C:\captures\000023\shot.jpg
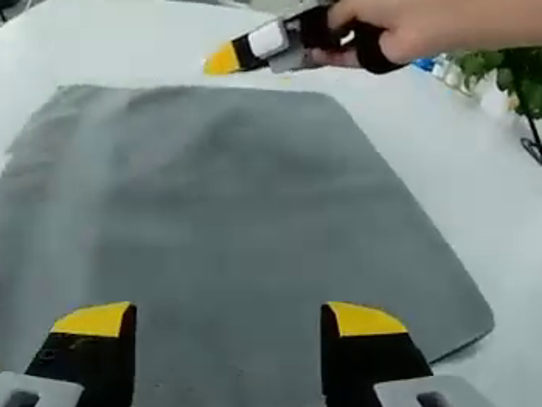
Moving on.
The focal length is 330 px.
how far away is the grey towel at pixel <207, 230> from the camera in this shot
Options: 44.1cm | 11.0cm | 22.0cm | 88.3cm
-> 22.0cm
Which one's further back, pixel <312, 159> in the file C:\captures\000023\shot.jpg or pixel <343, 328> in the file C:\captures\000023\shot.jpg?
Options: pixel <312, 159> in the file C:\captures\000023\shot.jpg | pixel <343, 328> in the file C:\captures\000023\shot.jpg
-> pixel <312, 159> in the file C:\captures\000023\shot.jpg
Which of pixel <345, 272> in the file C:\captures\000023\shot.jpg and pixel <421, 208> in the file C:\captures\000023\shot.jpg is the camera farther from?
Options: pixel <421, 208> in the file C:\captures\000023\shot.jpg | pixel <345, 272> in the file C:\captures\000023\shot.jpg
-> pixel <421, 208> in the file C:\captures\000023\shot.jpg
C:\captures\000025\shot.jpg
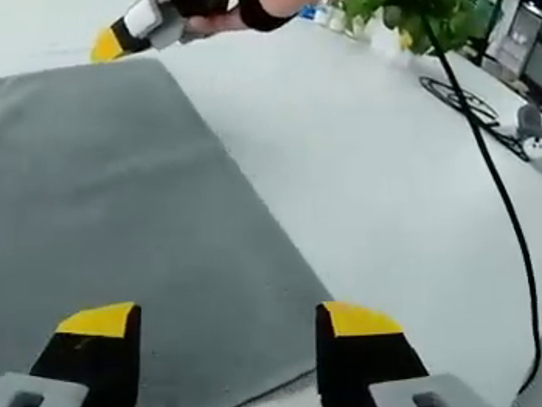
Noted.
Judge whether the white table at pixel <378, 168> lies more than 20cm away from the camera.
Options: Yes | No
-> Yes
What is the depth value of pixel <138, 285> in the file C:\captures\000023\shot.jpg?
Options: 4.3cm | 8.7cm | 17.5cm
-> 17.5cm
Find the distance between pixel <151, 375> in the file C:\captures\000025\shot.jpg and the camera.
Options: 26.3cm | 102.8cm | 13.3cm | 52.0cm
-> 13.3cm
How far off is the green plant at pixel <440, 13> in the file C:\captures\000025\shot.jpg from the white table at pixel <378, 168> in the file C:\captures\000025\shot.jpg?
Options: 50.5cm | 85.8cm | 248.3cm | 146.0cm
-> 50.5cm
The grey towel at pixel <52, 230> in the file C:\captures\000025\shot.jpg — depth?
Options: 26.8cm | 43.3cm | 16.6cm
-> 16.6cm
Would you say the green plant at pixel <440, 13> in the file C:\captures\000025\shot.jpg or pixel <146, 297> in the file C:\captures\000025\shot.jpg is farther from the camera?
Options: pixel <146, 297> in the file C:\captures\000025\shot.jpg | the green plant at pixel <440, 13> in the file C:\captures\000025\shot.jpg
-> the green plant at pixel <440, 13> in the file C:\captures\000025\shot.jpg
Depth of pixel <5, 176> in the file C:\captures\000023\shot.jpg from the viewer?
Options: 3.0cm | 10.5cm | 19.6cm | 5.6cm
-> 19.6cm
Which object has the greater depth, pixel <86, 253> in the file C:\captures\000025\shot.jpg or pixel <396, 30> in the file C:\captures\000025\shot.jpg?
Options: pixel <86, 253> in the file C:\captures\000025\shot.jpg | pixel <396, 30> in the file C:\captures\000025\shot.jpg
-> pixel <396, 30> in the file C:\captures\000025\shot.jpg
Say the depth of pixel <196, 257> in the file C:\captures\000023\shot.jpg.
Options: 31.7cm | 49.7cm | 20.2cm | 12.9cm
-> 20.2cm
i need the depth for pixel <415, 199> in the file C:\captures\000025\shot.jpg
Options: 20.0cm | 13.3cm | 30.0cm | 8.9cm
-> 30.0cm
